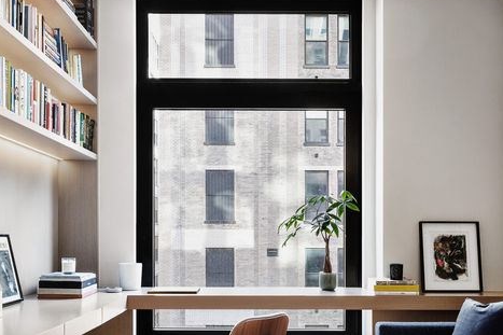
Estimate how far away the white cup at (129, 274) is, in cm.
388.3
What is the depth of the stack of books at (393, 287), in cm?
367.8
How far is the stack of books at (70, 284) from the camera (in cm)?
334.0
